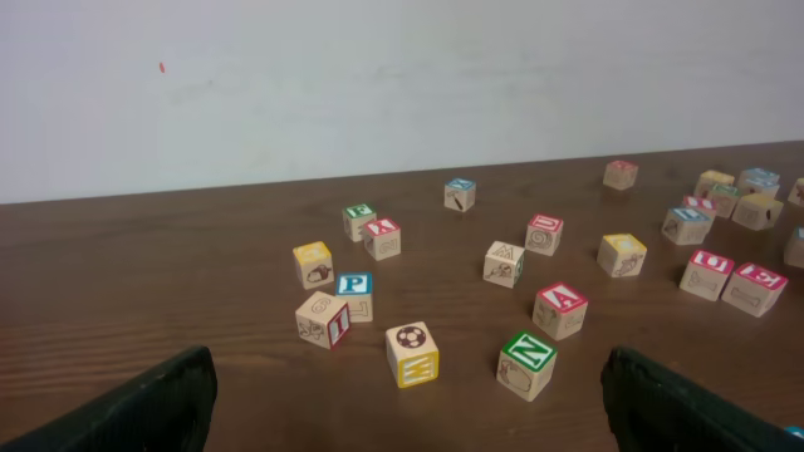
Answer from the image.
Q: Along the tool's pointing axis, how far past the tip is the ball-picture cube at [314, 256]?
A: 25.9 cm
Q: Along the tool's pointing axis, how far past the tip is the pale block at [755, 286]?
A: 21.0 cm
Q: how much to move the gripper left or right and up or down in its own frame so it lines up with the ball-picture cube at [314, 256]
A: left: 8.4 cm, then down: 12.1 cm
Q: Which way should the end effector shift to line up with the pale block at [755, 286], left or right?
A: right
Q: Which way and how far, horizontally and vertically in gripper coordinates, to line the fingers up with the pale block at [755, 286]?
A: right: 29.3 cm, then down: 12.1 cm
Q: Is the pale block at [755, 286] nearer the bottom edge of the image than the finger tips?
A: no
